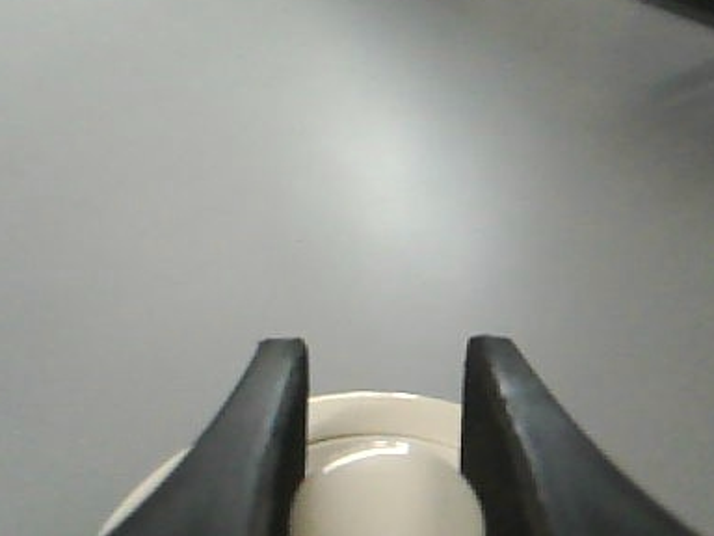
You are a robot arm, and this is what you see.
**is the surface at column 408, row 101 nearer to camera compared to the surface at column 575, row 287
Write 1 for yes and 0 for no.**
0

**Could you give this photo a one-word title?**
Grasp

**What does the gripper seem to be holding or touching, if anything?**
A smooth, rounded cream-coloured object

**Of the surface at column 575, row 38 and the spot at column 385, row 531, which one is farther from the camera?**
The surface at column 575, row 38

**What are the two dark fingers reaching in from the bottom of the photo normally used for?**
They are normally used for gripping and picking up objects.

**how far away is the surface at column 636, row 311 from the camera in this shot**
Approximately 1.58 metres

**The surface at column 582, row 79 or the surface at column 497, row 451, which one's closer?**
The surface at column 497, row 451

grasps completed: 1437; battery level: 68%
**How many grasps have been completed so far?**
1437 grasps

